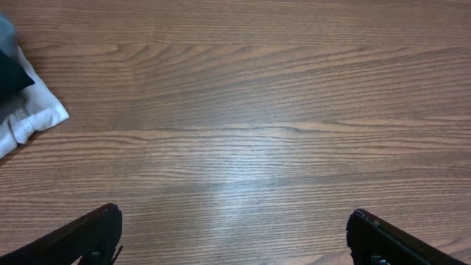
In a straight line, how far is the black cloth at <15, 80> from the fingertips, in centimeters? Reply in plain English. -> Straight-line range from the fingertips to the black cloth at <15, 80>: 23.7 centimeters.
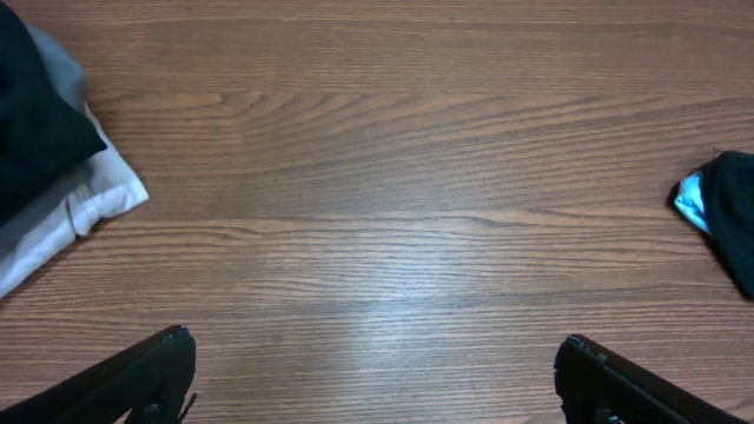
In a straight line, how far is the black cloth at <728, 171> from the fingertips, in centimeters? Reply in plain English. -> Straight-line range from the fingertips to the black cloth at <728, 171>: 39.9 centimeters.
